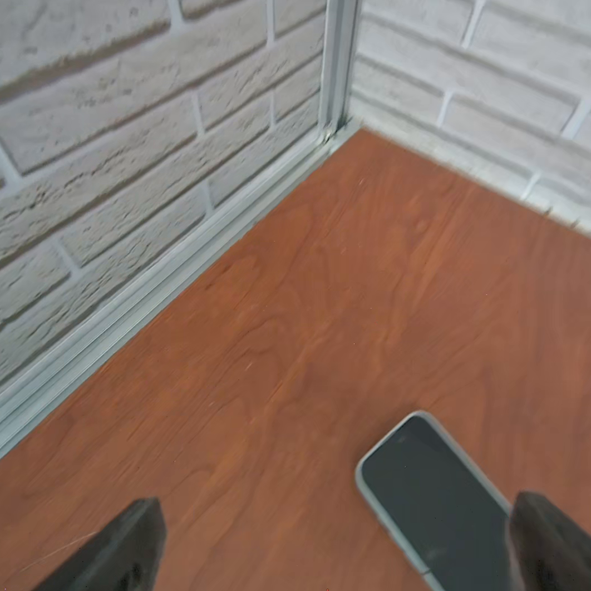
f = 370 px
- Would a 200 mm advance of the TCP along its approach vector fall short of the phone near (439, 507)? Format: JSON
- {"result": false}
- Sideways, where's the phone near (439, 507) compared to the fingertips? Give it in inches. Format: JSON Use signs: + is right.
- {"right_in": 2.7}
